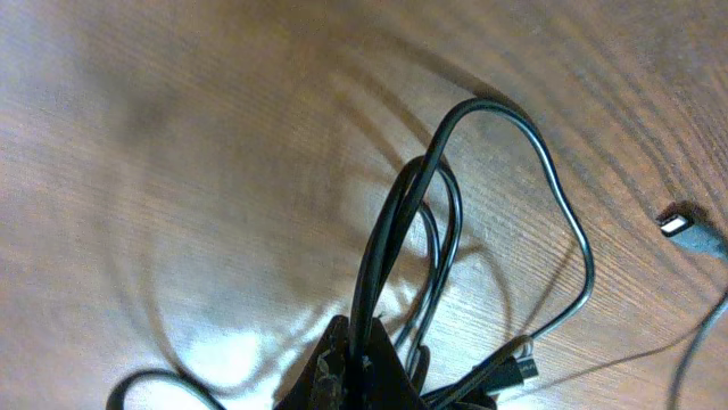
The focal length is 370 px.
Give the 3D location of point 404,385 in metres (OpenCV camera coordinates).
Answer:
(0.007, 0.030, 0.062)

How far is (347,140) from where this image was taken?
10.3 centimetres

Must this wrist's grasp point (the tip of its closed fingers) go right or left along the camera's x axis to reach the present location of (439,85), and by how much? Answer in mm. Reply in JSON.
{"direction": "right", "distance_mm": 21}

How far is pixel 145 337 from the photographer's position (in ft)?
0.428

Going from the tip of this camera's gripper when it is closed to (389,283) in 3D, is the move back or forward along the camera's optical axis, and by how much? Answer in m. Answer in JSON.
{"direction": "forward", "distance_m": 0.047}

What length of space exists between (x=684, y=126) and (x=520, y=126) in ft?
0.219

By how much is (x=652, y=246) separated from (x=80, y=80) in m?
0.219

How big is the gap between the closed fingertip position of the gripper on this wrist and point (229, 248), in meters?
0.051

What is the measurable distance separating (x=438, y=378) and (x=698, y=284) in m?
0.152

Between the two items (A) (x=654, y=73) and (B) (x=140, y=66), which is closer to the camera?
(B) (x=140, y=66)

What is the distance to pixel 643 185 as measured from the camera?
142 mm

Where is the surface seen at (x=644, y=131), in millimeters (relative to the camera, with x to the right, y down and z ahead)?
(96, -25, 125)

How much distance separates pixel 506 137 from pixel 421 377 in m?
0.131

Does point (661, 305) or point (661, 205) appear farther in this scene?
point (661, 305)

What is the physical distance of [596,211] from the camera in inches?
5.70

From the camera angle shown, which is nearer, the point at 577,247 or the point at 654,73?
the point at 654,73

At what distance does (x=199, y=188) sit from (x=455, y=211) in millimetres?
81

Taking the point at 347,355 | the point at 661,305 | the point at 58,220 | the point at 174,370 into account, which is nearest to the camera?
the point at 347,355

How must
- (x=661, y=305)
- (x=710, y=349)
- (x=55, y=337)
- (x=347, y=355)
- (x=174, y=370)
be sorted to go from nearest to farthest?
(x=347, y=355)
(x=55, y=337)
(x=174, y=370)
(x=661, y=305)
(x=710, y=349)

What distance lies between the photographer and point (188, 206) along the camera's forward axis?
0.104 m

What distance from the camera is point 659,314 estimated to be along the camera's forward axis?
21.1 centimetres

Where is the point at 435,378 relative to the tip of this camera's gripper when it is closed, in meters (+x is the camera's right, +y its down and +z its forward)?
(0.038, 0.059, 0.101)

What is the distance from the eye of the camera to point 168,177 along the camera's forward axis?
98 mm

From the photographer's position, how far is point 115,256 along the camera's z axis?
108 mm

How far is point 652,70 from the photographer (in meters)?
0.112

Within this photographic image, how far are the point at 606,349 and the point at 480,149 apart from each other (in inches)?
7.38

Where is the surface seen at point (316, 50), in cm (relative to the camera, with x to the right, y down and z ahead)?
(-1.2, -3.7, 8.8)
